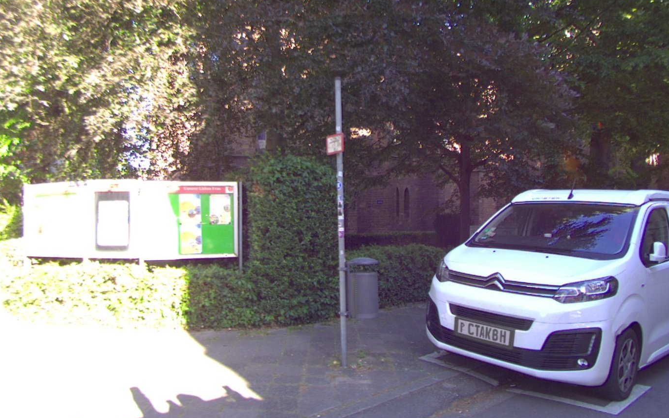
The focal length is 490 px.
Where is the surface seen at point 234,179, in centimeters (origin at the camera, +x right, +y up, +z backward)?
(-148, 41, -707)

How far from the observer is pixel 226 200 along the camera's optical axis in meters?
6.97

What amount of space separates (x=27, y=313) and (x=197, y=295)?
106 inches

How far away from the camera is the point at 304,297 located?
684 centimetres

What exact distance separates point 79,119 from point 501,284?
870cm

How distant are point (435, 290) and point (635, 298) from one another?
1.77 meters

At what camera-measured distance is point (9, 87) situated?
581 cm

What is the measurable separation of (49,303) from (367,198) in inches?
836

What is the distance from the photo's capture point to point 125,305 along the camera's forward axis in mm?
6264

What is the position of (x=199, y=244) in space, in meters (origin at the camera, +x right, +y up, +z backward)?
(-1.96, -0.50, -6.86)

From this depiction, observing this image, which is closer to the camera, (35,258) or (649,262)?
(649,262)

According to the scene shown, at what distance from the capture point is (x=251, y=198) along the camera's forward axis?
684 cm

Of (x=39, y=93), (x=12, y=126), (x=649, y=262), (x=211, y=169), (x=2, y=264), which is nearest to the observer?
(x=649, y=262)

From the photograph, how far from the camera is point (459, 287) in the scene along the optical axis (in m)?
4.99

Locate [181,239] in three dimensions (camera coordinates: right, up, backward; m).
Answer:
(-2.19, -0.41, -6.74)

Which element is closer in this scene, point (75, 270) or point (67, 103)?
point (75, 270)

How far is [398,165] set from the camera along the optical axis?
1874 cm

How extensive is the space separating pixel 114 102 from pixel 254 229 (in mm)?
2399

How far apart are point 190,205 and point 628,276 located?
5.24 m

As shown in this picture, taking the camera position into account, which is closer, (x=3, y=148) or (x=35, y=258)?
(x=35, y=258)

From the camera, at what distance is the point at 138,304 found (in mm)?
6355

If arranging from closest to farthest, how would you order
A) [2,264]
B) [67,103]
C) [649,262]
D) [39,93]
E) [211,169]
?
[649,262]
[39,93]
[2,264]
[67,103]
[211,169]

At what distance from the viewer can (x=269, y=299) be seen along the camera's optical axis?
6685 mm
